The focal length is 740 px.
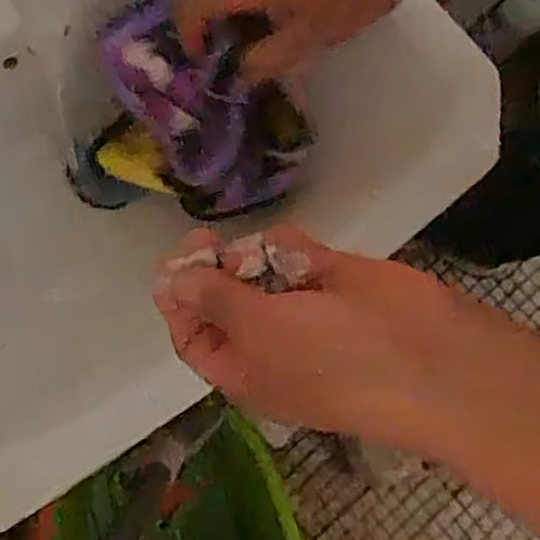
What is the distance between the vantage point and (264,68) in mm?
434

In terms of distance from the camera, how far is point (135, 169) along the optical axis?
52.3cm

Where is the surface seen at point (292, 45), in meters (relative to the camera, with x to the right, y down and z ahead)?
(0.014, -0.133, 0.430)

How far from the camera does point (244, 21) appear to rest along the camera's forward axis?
424 millimetres

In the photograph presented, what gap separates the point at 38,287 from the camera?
50.5cm

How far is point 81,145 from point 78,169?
0.058 ft

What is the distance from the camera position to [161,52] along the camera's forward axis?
17.15 inches

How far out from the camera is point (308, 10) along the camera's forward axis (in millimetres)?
430

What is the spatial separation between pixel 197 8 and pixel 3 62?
141mm

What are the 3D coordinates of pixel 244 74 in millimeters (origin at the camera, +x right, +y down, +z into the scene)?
(-15, -117, 433)

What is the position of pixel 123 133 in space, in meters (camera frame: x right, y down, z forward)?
(-0.106, -0.097, 0.516)

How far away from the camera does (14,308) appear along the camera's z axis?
49.4 cm

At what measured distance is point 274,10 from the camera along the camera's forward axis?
430 millimetres

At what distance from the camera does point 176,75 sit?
1.389ft
